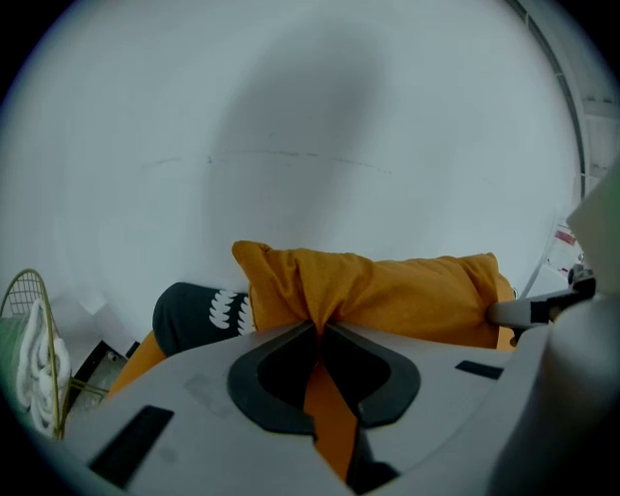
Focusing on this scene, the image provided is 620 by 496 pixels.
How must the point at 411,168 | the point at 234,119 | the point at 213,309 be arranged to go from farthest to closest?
1. the point at 213,309
2. the point at 411,168
3. the point at 234,119

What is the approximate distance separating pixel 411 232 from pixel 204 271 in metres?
0.450

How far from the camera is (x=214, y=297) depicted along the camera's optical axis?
11.44 inches

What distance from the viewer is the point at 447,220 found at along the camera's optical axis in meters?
0.273

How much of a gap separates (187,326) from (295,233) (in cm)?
31.3

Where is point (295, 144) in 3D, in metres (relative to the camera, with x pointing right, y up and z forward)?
(-0.024, 0.168, 0.218)

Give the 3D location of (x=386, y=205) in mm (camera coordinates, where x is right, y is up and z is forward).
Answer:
(142, 79, 259)

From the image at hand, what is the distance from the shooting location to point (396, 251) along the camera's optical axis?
295mm

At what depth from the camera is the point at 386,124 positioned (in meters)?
0.204

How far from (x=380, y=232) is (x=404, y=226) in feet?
0.183

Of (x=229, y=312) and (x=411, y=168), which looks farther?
(x=229, y=312)

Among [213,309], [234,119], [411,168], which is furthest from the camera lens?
[213,309]

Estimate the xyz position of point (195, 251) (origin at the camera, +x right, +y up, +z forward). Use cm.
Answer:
(-23.9, -0.6, 27.6)

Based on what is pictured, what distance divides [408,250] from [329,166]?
0.781ft

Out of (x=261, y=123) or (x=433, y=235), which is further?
(x=433, y=235)

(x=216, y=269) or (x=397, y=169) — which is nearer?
(x=397, y=169)

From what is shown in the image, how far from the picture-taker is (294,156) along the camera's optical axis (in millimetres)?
226

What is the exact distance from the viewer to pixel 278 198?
0.820ft

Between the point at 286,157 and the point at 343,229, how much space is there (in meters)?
0.159

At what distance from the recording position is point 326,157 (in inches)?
8.97

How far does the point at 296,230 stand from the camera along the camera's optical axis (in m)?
0.272

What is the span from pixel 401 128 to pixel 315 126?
0.517 ft

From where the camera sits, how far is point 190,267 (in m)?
0.288
